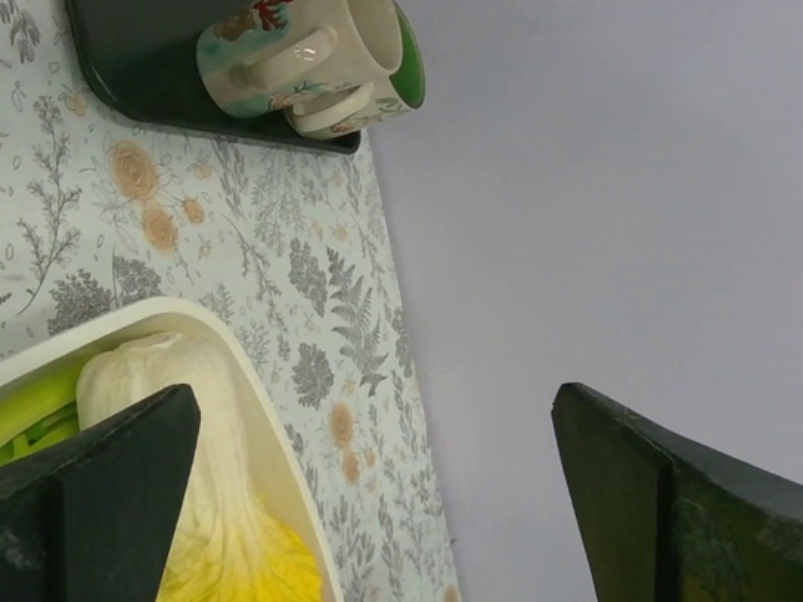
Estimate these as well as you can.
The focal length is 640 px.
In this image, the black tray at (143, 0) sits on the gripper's left.
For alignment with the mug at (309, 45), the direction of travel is left.
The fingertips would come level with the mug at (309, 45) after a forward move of 31.9 centimeters.
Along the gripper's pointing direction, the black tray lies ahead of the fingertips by 38.0 centimeters.
